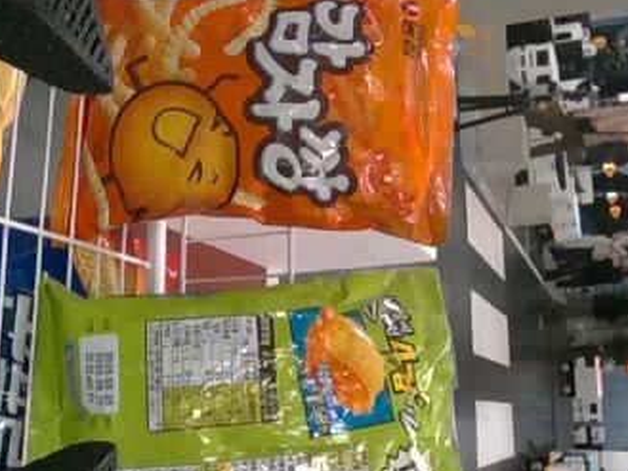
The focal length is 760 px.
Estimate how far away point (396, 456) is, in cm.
40.4
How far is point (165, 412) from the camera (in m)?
0.38
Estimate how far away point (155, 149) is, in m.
0.41
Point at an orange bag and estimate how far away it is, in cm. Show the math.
Position in the image: (287, 107)
Edges: (71, 108), (453, 114)
Span in pixels = sqrt((453 - 71)^2 + (114 - 108)^2) = 382 px
Real span ≈ 21.7 cm
Depth = focal length * real span / span in pixels = 760 * 21.7 / 382 = 43.2 cm
